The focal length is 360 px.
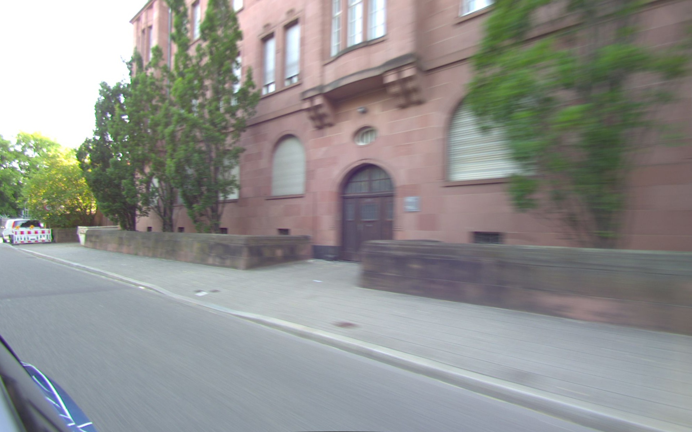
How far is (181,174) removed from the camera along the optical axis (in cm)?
1342

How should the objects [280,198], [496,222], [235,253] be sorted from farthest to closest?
[280,198]
[235,253]
[496,222]

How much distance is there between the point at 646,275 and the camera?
4.74m

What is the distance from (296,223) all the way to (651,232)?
405 inches

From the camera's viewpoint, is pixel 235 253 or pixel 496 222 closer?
pixel 496 222

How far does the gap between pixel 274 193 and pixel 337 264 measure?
197 inches

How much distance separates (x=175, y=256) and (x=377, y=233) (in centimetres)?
797

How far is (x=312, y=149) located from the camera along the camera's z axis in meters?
13.4

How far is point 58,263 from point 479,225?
16.6 m

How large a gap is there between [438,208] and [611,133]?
16.7 feet

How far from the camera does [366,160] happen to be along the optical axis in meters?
11.7

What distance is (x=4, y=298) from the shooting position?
23.9 ft

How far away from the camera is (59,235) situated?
90.9 ft

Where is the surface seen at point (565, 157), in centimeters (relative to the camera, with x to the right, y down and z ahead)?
(312, -77, 499)

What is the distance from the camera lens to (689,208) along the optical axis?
6.61 metres

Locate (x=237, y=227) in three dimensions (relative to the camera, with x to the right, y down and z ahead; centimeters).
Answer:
(-472, 55, 1641)

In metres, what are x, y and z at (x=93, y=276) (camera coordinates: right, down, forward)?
(-7.80, 1.89, 11.34)

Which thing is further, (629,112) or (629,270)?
(629,112)

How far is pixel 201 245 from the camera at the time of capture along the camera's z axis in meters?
12.7

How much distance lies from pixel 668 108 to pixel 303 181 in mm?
10791

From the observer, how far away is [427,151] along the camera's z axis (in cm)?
1023

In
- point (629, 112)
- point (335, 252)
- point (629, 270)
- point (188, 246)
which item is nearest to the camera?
point (629, 270)

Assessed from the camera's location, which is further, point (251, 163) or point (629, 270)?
point (251, 163)
